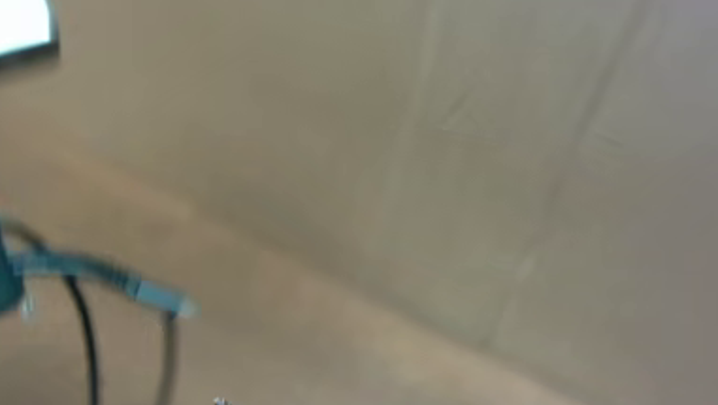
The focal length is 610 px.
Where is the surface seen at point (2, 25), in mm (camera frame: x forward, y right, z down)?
(217, -136, -68)

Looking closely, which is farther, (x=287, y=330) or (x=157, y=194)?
(x=157, y=194)

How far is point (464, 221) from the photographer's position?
0.584 meters

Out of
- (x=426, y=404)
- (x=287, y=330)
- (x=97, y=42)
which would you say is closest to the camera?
(x=426, y=404)

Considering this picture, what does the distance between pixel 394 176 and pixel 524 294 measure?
0.528 ft

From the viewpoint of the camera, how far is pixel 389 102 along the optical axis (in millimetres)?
568

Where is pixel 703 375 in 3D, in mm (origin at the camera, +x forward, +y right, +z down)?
(541, 276, 142)

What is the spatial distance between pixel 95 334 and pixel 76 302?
5.0cm

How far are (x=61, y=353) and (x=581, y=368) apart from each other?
484mm

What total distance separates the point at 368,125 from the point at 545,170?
6.33 inches

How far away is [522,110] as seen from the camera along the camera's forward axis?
1.689ft

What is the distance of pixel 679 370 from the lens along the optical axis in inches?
21.65

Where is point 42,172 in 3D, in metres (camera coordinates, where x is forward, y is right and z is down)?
(0.760, -0.420, -0.041)

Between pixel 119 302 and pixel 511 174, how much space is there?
39.7cm

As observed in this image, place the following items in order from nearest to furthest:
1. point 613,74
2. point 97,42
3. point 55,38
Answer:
point 55,38 < point 613,74 < point 97,42

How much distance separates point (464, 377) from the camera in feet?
1.972

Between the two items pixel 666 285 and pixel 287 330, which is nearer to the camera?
pixel 666 285

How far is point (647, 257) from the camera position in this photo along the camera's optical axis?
1.708ft

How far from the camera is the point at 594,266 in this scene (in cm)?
54.5

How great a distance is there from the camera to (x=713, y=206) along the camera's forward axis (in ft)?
1.582

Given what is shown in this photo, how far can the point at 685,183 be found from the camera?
0.484 m

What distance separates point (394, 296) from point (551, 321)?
15.6 centimetres

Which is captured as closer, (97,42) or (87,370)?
(87,370)
